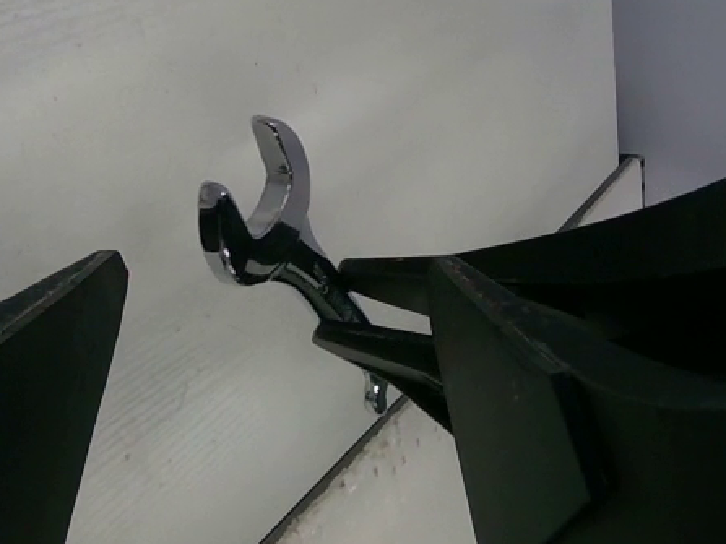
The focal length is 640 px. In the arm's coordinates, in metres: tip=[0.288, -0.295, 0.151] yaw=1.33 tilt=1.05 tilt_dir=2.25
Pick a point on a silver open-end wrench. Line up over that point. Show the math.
Silver open-end wrench: pixel (272, 246)
Where the gripper would land: (267, 265)
Error right in the picture: about 0.002 m
Error up in the picture: about 0.005 m
Picture right, in the arm's axes = (cos(yaw), sin(yaw)) = (cos(1.33), sin(1.33)) = (0.238, 0.971)
Picture up, in the arm's axes = (-sin(yaw), cos(yaw)) = (-0.971, 0.238)
Move = error right * picture right + error up * picture up = 0.002 * (0.238, 0.971) + 0.005 * (-0.971, 0.238) = (-0.004, 0.003) m
New position = tip + move = (0.288, -0.295) + (-0.004, 0.003) = (0.284, -0.292) m
Distance to move = sqrt((-0.004)^2 + 0.003^2) = 0.005 m
Lined up to begin with (within 0.02 m)? 0.005 < 0.02, so yes
